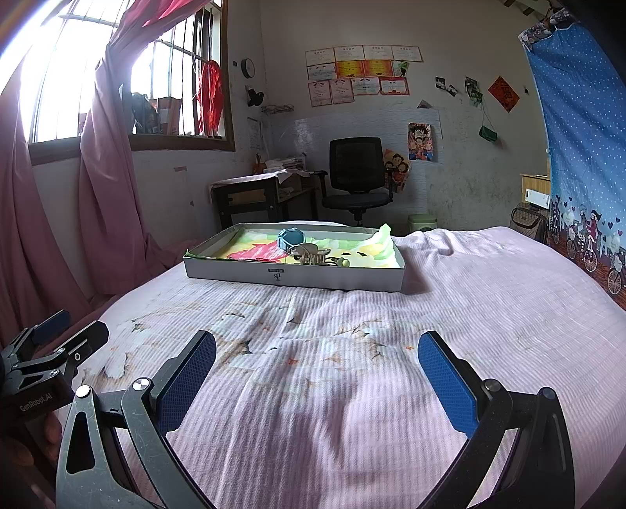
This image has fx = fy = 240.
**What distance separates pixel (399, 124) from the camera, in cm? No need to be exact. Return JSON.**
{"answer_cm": 187}

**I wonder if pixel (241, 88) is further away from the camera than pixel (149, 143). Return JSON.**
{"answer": true}

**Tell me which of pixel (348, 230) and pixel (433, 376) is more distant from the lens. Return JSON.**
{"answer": "pixel (348, 230)"}

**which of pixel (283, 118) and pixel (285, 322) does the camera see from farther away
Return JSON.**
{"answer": "pixel (283, 118)"}

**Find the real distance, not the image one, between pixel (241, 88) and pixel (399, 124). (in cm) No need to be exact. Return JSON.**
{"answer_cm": 143}

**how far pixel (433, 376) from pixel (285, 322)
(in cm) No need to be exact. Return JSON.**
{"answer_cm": 20}

